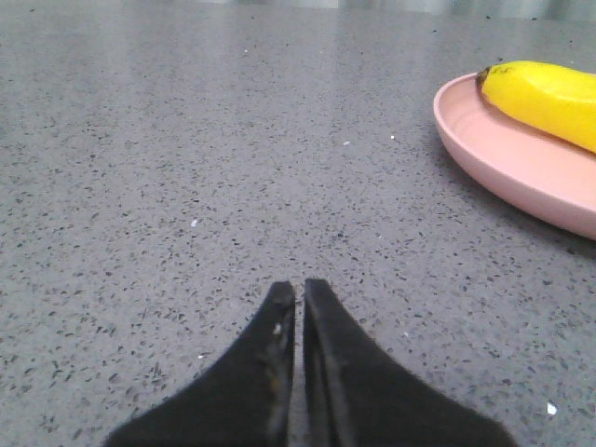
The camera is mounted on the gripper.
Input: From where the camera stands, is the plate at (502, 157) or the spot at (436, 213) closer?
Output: the spot at (436, 213)
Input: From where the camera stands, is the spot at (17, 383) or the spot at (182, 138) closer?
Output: the spot at (17, 383)
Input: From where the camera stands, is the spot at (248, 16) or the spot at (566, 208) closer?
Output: the spot at (566, 208)
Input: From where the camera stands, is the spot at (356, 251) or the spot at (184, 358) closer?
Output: the spot at (184, 358)
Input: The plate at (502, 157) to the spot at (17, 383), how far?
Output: around 10.4in
